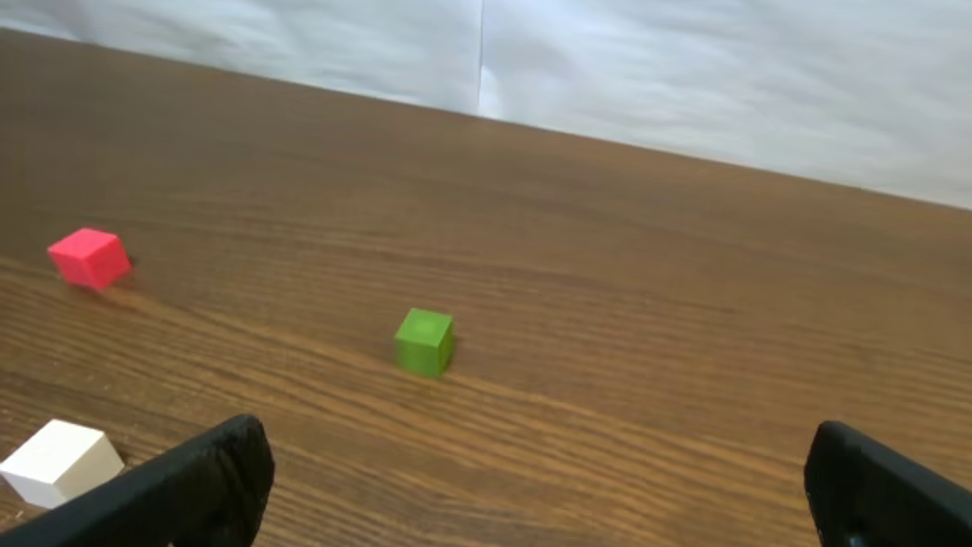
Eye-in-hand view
[INFO] the green cube at column 424, row 340 distance to camera (inches): 12.4
[INFO] the red cube at column 91, row 260 distance to camera (inches): 13.6
[INFO] the white cube at column 64, row 460 distance to camera (inches): 9.1
[INFO] end effector lateral offset to the red cube at column 91, row 260 (inches): left: 11.3
[INFO] TCP aim correction toward the white cube at column 64, row 460 (inches): left: 7.9 / down: 4.0
[INFO] lateral move to align with the green cube at column 424, row 340 (inches): left: 2.6
